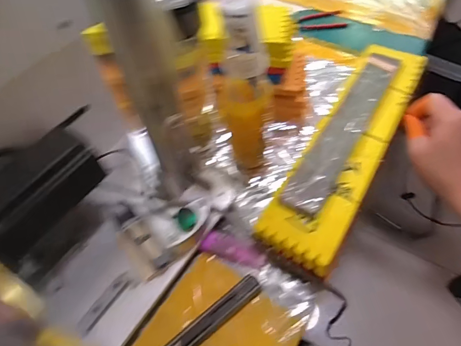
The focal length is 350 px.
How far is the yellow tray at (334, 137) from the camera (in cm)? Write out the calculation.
Opposite edges: (392, 49), (289, 257)
True span: about 28.7 cm
Span in pixels = sqrt((392 - 289)^2 + (257 - 49)^2) = 232 px
Distance from the camera = focal length * true span / span in pixels = 350 * 28.7 / 232 = 43.3 cm
